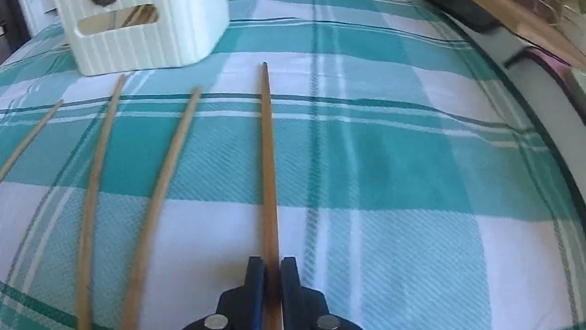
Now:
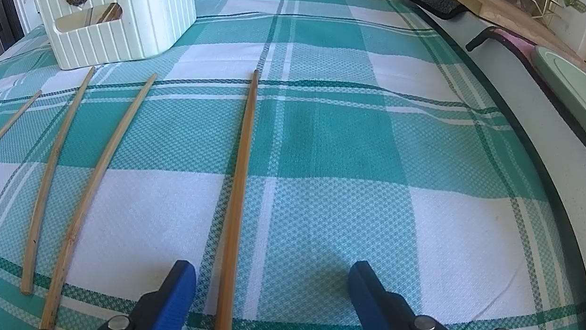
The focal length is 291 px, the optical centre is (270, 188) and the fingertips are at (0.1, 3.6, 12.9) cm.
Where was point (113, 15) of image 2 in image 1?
[141, 18]
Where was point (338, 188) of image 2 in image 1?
[419, 220]
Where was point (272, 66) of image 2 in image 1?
[327, 82]
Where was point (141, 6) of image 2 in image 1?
[180, 8]
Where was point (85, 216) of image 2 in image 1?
[150, 259]
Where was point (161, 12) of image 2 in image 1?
[200, 16]
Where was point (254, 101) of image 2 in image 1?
[319, 122]
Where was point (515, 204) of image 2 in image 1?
[556, 227]
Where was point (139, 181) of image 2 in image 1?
[210, 215]
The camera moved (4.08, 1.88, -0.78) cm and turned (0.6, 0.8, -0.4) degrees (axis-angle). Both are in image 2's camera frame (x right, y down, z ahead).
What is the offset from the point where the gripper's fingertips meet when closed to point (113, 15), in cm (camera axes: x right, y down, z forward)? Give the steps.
Same point in image 1: (141, 18)
Lens distortion: too large to triangulate
Depth by eye: about 20.8 cm
Right of the camera: about -14.8 cm
Down from the camera: about -16.2 cm
Offset = (right, down, depth) - fingertips = (-14.8, -16.2, 20.8) - (0.1, 3.6, 12.9) = (-14.9, -19.8, 7.9) cm
Would the fingertips close on that exact spot? no
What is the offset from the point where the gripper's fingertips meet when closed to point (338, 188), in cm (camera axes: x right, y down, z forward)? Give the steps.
Same point in image 1: (419, 220)
Lens distortion: too large to triangulate
Depth by eye: about 14.8 cm
Right of the camera = (x - centre x) * depth / focal length = (338 - 270) * 14.8 / 291 = 3.5 cm
Down from the camera = (y - centre y) * depth / focal length = (188 - 188) * 14.8 / 291 = 0.0 cm
Offset = (right, down, depth) - fingertips = (3.5, 0.0, 14.8) - (0.1, 3.6, 12.9) = (3.4, -3.6, 1.9) cm
Would the fingertips close on that exact spot? no
